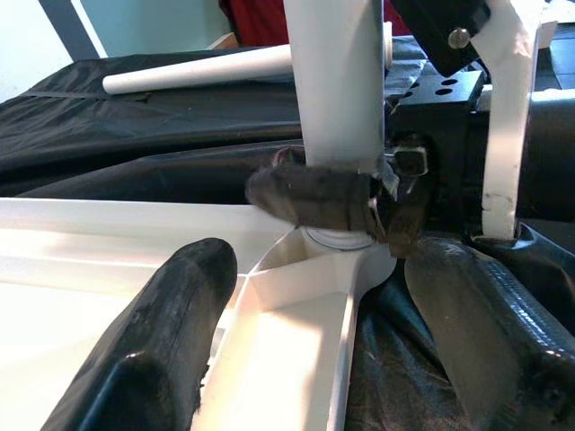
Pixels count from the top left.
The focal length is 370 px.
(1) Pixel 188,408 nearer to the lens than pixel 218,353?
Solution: yep
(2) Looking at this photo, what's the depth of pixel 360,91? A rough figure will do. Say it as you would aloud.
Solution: thirteen centimetres
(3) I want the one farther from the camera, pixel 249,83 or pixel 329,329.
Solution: pixel 249,83
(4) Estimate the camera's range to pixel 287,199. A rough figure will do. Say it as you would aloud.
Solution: fifteen centimetres
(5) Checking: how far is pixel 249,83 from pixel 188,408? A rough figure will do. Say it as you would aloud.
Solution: forty-one centimetres
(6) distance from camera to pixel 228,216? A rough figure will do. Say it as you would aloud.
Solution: twenty-one centimetres
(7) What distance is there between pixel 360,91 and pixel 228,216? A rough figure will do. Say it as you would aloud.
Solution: eleven centimetres
